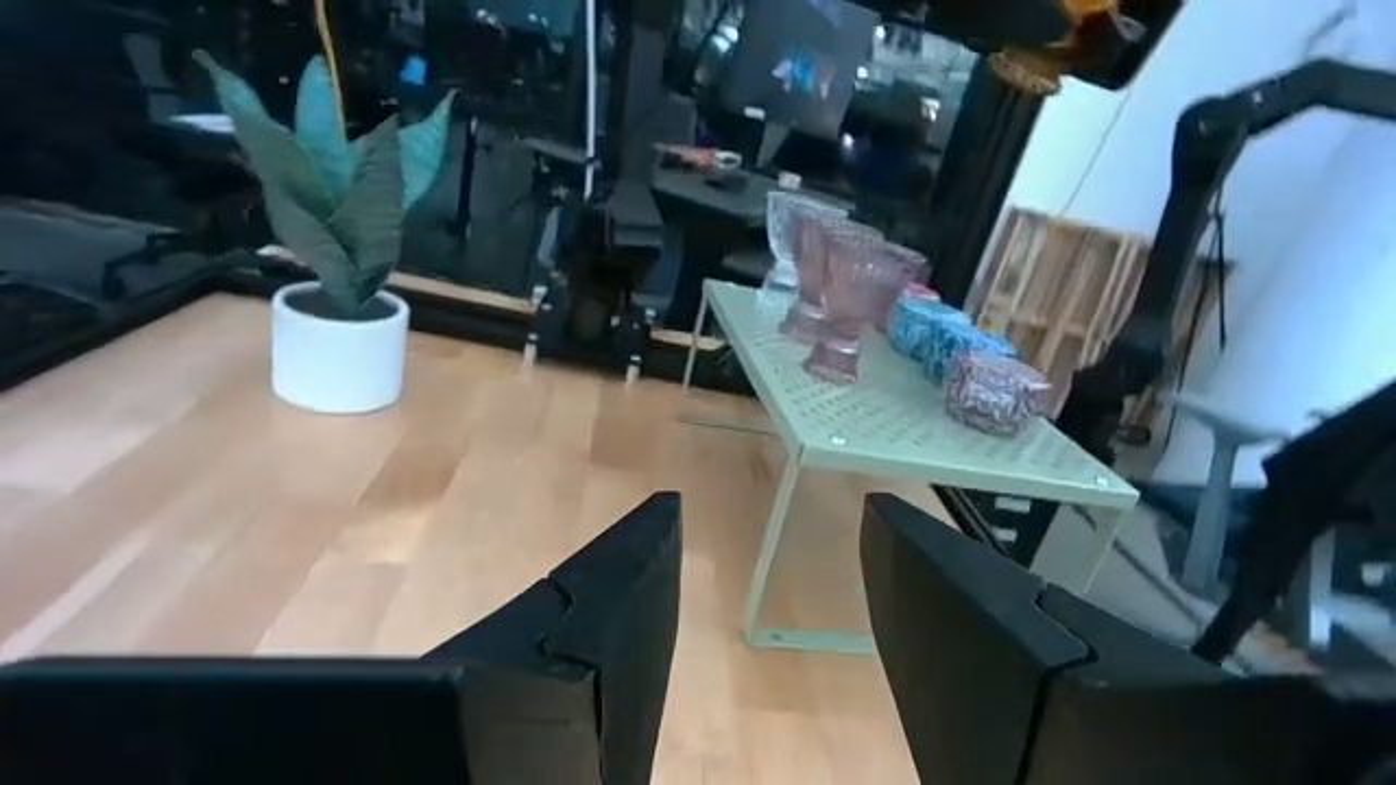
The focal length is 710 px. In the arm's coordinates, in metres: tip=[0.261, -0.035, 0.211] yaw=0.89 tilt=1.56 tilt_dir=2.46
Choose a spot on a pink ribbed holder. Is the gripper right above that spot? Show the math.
Pink ribbed holder: pixel (995, 389)
Where the gripper would land: below the image
Error right in the image ≈ 0.184 m
Error up in the image ≈ 0.310 m
Image right, in the arm's axes = (cos(yaw), sin(yaw)) = (cos(0.89), sin(0.89)) = (0.629, 0.777)
Image up, in the arm's axes = (-sin(yaw), cos(yaw)) = (-0.777, 0.629)
Move = error right × image right + error up × image up = 0.184 × (0.629, 0.777) + 0.310 × (-0.777, 0.629) = (-0.125, 0.338) m
Goal = tip + move = (0.261, -0.035) + (-0.125, 0.338) = (0.136, 0.303) m
Length of the move = √((-0.125)² + 0.338²) = 0.360 m
Lined up (within 0.02 m)? 0.360 ≥ 0.02, so no
